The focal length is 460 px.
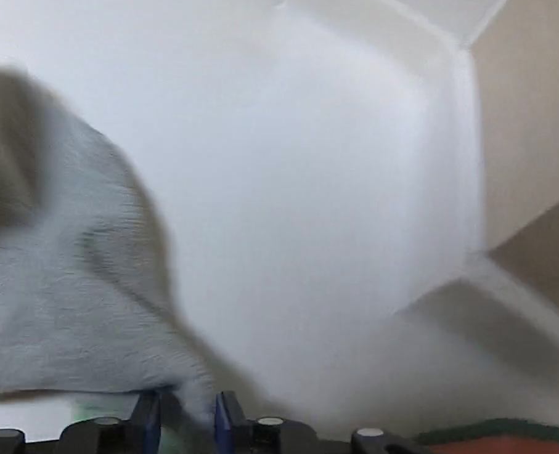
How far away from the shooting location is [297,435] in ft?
0.278

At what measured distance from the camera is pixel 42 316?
133mm

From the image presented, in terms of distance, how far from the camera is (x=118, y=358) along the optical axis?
12.8 centimetres

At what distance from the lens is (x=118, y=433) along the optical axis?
0.084 metres

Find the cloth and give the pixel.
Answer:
(31,291)

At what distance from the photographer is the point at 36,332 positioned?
130mm
